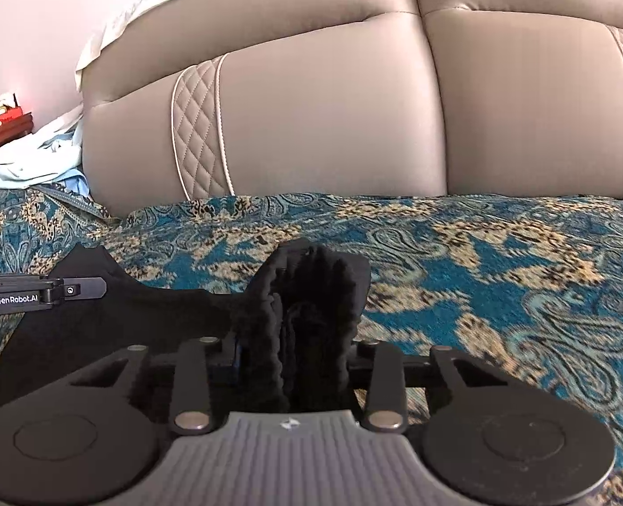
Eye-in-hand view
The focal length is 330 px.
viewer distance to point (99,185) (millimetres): 541
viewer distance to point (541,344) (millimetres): 143
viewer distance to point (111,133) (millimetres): 501
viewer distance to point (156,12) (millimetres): 416
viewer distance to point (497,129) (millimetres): 335
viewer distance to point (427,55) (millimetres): 353
